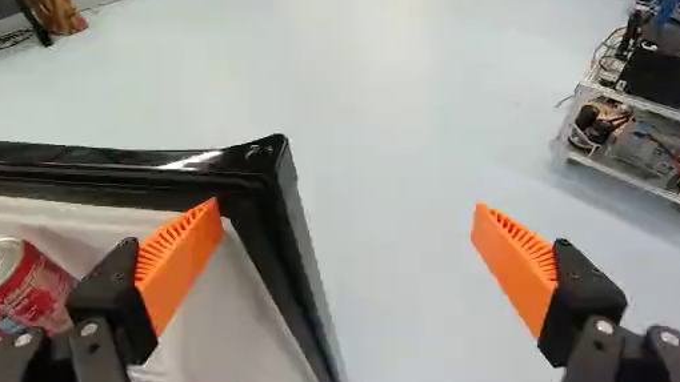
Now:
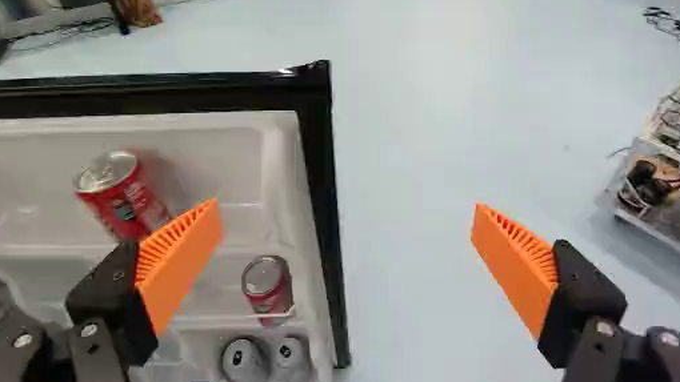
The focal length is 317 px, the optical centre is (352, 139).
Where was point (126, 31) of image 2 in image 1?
[47, 42]
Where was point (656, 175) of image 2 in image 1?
[600, 116]
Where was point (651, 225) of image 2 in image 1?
[600, 162]
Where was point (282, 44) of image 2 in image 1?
[223, 42]
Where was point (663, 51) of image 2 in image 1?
[589, 3]
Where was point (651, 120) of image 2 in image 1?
[590, 67]
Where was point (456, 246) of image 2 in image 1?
[433, 211]
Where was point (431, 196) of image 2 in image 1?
[402, 167]
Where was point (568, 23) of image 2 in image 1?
out of view
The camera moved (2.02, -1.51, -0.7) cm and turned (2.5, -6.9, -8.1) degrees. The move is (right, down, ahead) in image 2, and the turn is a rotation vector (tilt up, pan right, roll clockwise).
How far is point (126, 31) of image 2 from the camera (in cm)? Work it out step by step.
In image 1: (47, 42)
Lens distortion: too large to triangulate
Depth by eye ≈ 262.7 cm
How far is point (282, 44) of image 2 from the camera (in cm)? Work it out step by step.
In image 1: (223, 42)
Lens distortion: small
With the camera's turn undone = (223, 42) rotated by (-2.5, 6.9, 8.1) degrees = (280, 47)
Disparity in y = 47 - 44 = 3 px, too small to triangulate
Depth by eye ≈ 237.5 cm
